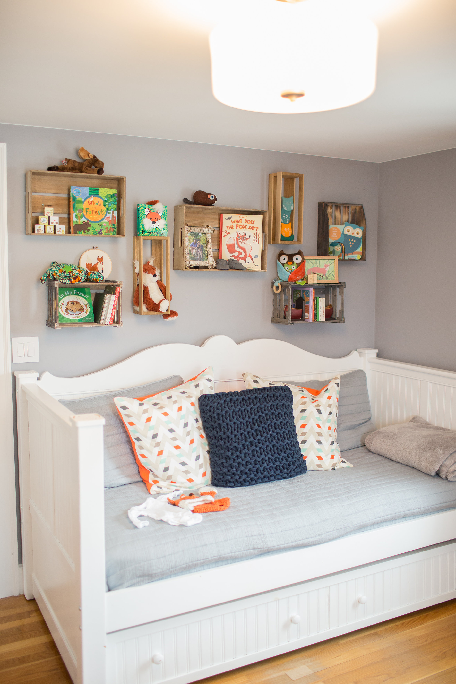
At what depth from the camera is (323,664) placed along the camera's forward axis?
2.10 metres

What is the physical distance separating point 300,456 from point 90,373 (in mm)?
1084

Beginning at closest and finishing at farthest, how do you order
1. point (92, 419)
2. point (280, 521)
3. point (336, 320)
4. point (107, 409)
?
point (92, 419) < point (280, 521) < point (107, 409) < point (336, 320)

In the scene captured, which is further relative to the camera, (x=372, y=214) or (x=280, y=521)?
(x=372, y=214)

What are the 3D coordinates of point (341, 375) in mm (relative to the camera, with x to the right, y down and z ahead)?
(674, 200, 3270)

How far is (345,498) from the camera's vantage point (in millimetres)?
2297

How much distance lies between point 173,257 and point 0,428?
45.9 inches

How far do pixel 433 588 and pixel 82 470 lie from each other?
5.65ft

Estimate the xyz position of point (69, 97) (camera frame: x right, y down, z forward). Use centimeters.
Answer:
(-60, -92, 207)

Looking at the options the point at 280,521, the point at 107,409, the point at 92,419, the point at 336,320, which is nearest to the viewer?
the point at 92,419

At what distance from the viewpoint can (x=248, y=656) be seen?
2045mm

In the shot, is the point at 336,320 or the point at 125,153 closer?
the point at 125,153

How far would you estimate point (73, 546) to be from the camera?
5.80 ft

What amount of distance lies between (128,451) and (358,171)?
2.13 meters

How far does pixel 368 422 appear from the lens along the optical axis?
3.20 meters

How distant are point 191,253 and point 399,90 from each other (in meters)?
1.25

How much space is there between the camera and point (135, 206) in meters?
2.71

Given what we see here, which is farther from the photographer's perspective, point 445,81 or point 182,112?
point 182,112

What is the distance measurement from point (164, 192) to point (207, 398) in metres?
1.07

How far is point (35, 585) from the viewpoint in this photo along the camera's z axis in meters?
2.48

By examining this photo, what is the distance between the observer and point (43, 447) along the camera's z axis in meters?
2.17

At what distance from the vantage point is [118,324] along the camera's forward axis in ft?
8.39

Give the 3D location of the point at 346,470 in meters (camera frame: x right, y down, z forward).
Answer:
(0.57, 0.62, 2.64)
